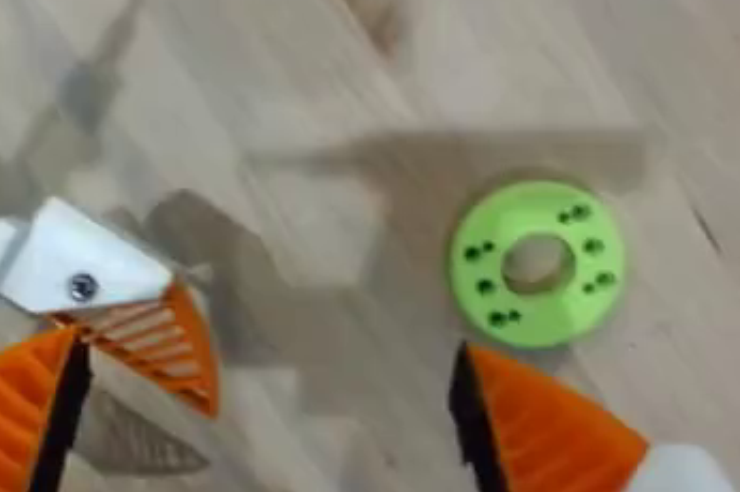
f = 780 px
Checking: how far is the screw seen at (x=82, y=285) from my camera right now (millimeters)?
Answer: 279
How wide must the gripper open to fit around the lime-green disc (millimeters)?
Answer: 88
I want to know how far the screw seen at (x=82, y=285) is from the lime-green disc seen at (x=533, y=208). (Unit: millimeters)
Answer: 241
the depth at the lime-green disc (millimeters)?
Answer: 403
